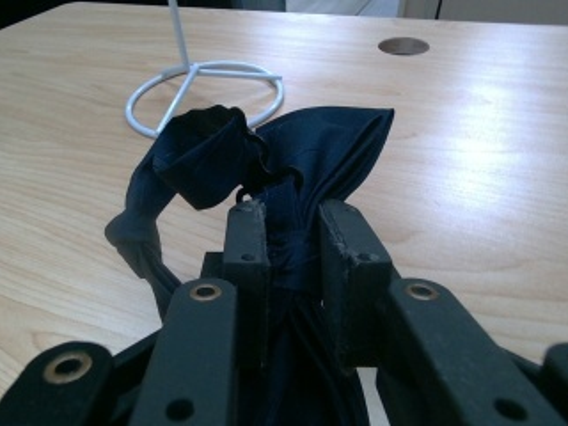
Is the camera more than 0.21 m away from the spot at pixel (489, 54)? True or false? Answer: true
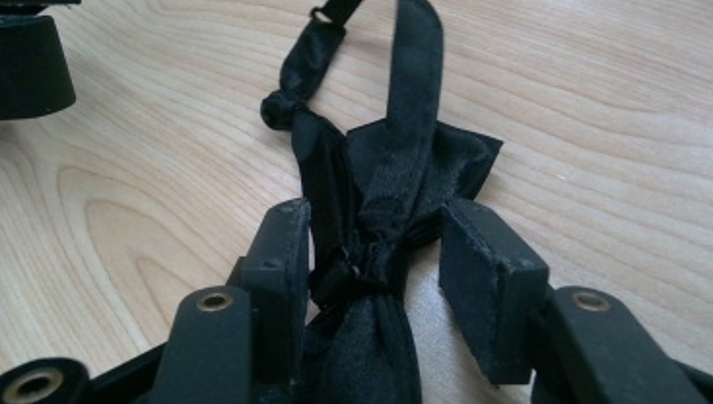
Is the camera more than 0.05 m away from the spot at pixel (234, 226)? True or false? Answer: true
